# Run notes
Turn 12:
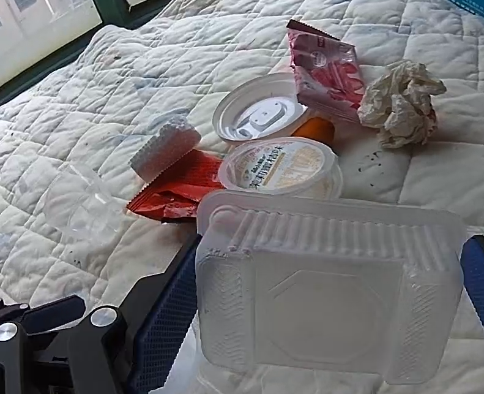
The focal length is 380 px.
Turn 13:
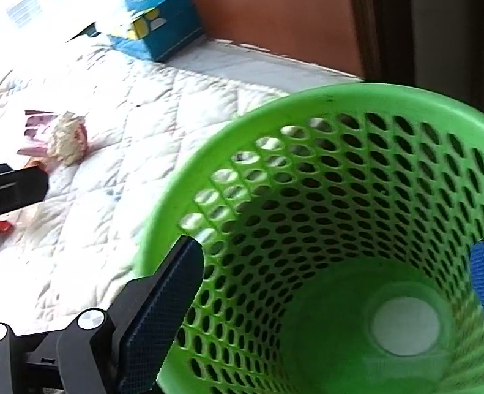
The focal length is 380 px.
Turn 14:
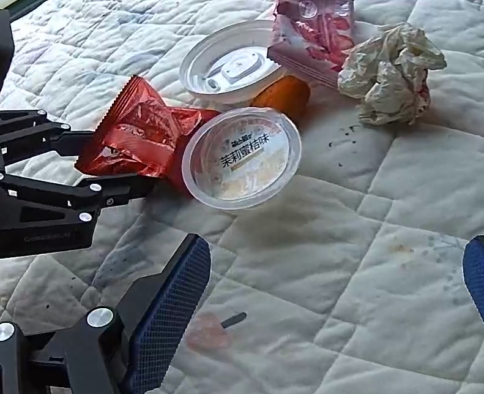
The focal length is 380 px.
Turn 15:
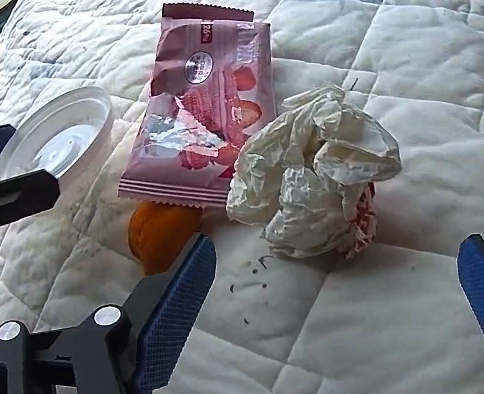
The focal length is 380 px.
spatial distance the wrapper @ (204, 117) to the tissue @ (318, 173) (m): 0.074
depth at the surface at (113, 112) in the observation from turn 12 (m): 0.445
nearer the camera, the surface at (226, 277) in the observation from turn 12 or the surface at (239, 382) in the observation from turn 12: surface at (226, 277) in the observation from turn 12
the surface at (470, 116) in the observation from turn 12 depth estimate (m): 0.259
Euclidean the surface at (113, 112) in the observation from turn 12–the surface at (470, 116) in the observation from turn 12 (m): 0.395
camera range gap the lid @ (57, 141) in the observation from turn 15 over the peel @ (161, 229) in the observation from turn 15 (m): 0.044
